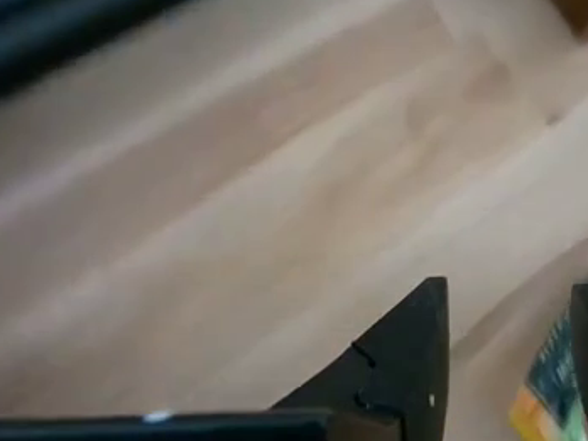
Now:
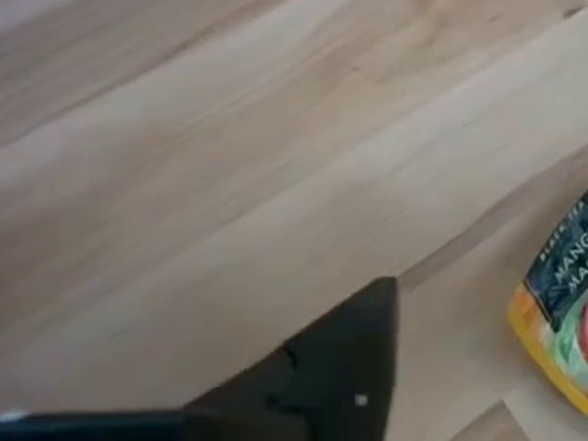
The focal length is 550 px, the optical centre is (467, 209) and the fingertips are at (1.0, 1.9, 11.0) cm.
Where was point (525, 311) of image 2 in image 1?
[528, 412]
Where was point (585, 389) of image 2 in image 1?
out of view
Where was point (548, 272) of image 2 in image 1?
[548, 372]
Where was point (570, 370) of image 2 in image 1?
out of view
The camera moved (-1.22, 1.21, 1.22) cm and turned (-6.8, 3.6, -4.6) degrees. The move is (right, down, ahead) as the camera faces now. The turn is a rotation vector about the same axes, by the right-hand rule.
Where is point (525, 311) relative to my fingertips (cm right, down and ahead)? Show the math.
Same point in image 1: (528, 412)
Lens distortion: small
Without the rotation = (528, 412) rotated by (6.8, -3.6, 4.6) degrees = (478, 343)
Parallax in x = 478 - 525 = -47 px
Pixels from centre = 478 - 467 = 11 px
Depth = (focal length * move right - pixels from centre * move ahead) / parallax = (550 * (-1.22) - 11 * 1.22) / (-47) = (-671 - 13.42) / (-47) = -684.42 / (-47) = 14.6 cm
Right of the camera = (x - centre x) * depth / focal length = (525 - 467) * 14.6 / 550 = 1.5 cm
Down from the camera = (y - centre y) * depth / focal length = (311 - 209) * 14.6 / 550 = 2.7 cm
Offset = (right, down, depth) - fingertips = (1.5, 2.7, 14.6) - (1.0, 1.9, 11.0) = (0.5, 0.8, 3.6) cm
If I closed now, would that point be between the fingertips? no
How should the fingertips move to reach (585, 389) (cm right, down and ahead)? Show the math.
Same point in image 1: out of view, so can't triangulate
Estimated depth ≈ 16.2 cm
Right of the camera = (x - centre x) * depth / focal length = (585 - 467) * 16.2 / 550 = 3.5 cm
Down from the camera = (y - centre y) * depth / focal length = (389 - 209) * 16.2 / 550 = 5.3 cm
Offset = (right, down, depth) - fingertips = (3.5, 5.3, 16.2) - (1.0, 1.9, 11.0) = (2.5, 3.4, 5.2) cm
If I closed now, would that point be between the fingertips? no
